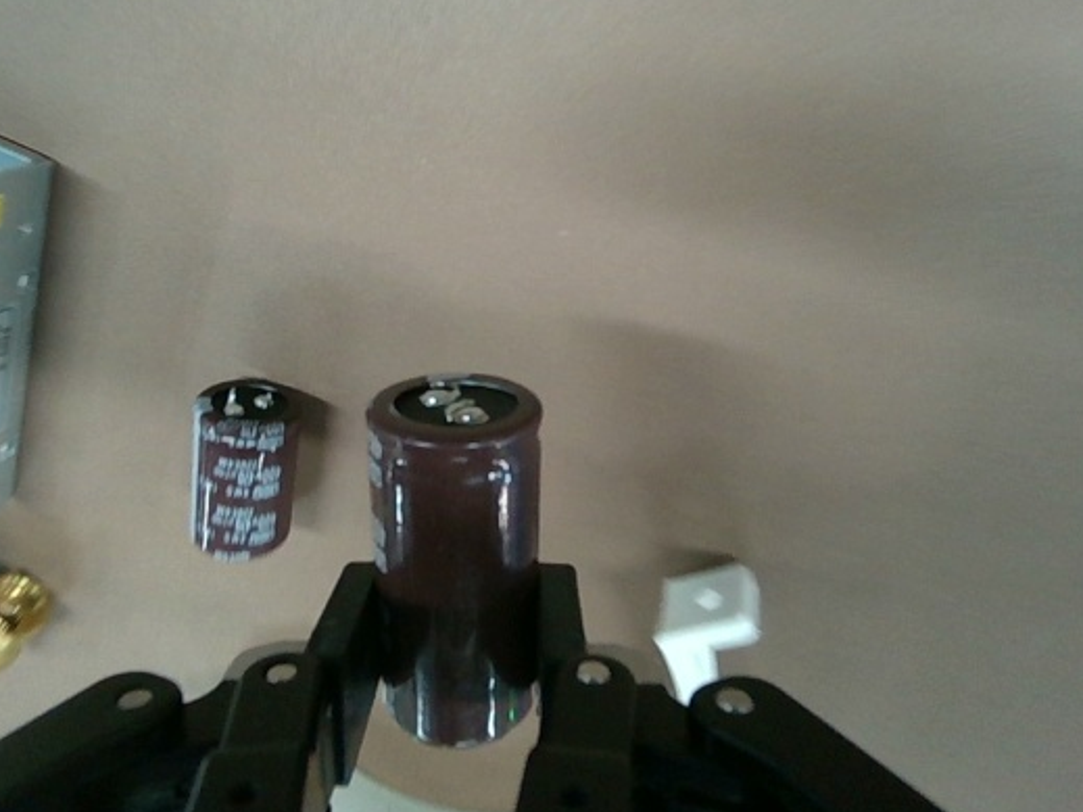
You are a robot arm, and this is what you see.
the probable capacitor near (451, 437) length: 6.6 cm
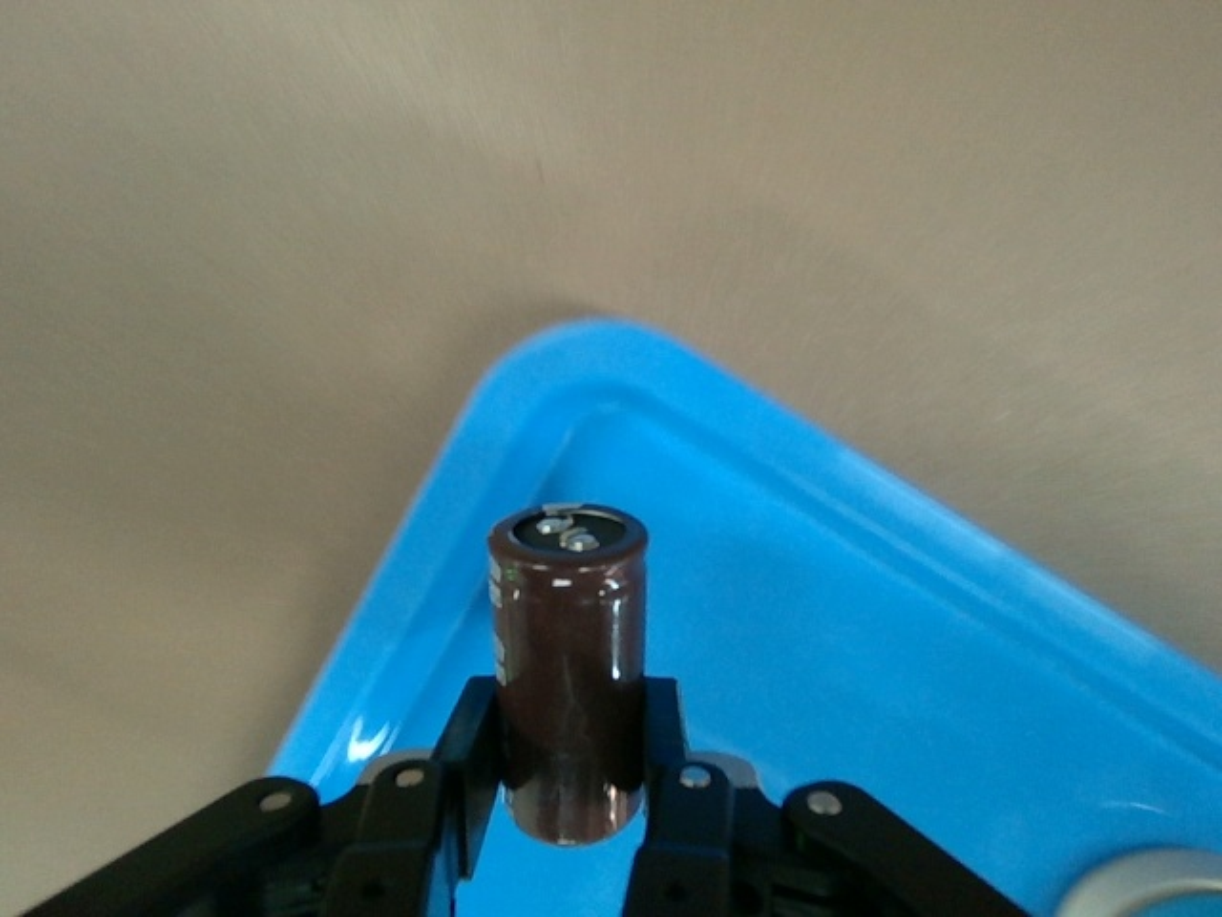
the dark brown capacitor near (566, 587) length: 6.5 cm
